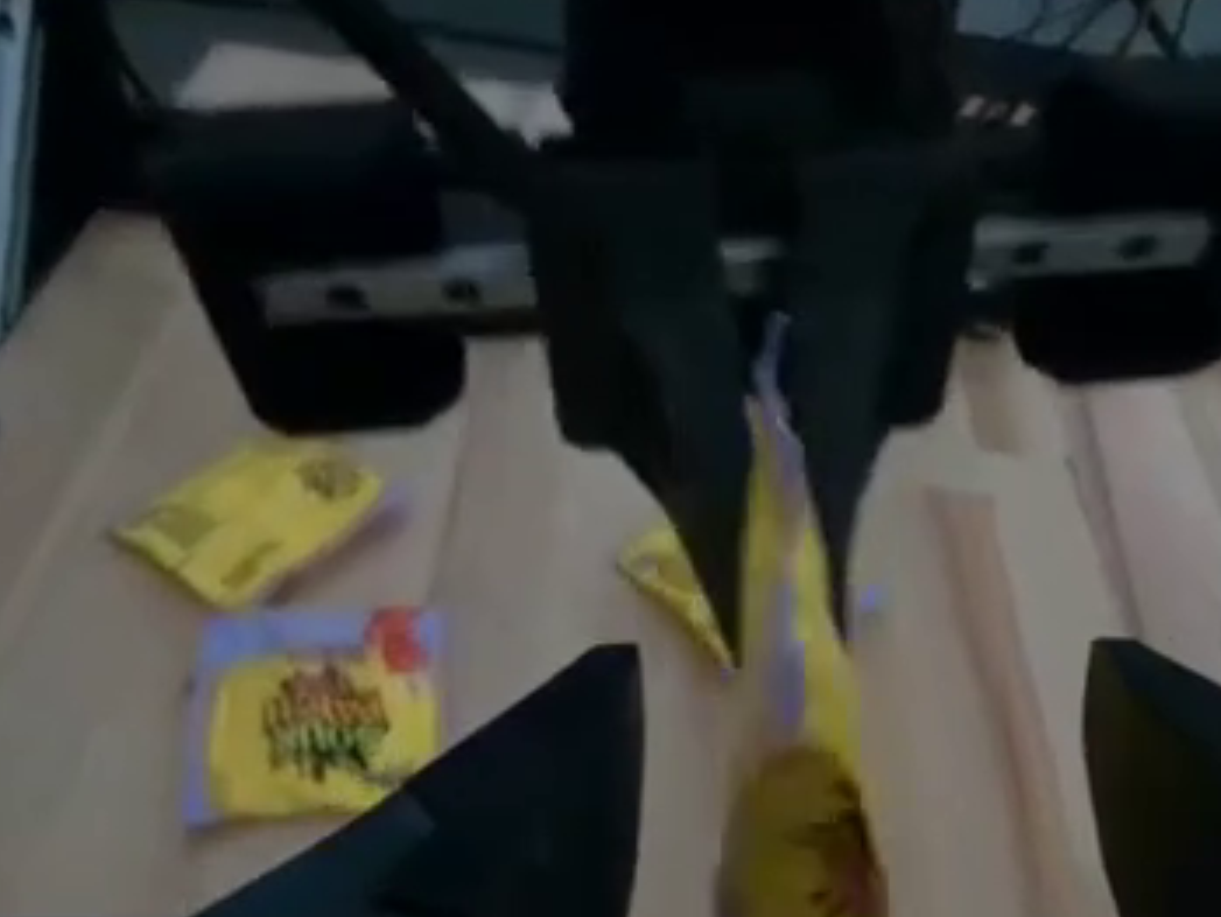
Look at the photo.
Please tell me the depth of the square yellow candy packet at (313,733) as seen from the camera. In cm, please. 36.3
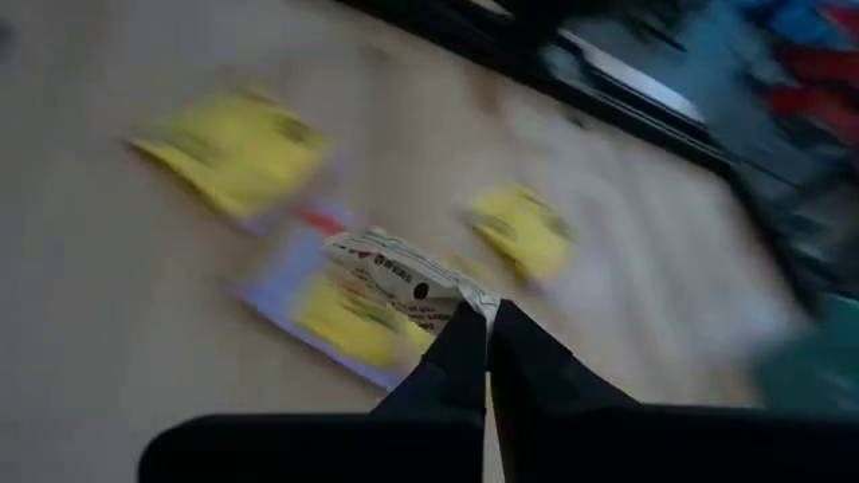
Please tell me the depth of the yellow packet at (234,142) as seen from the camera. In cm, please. 22.1
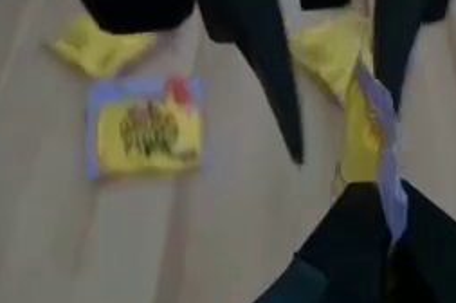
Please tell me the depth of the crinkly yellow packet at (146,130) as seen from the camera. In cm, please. 39.9
